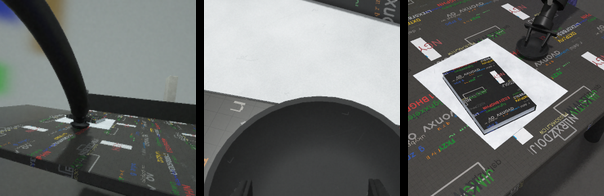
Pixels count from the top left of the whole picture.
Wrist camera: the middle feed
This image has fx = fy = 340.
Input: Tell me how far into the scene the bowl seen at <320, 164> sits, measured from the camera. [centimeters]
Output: Roughly 16.1 centimeters from the viewpoint.
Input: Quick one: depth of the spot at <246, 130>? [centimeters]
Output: It's 15.6 centimeters away.
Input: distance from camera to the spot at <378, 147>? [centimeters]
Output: About 15.5 centimeters from the camera.
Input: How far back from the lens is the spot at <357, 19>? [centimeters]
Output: Looks like 21.9 centimeters.
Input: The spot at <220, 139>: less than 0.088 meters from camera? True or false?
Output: false
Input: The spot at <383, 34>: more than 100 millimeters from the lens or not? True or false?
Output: true
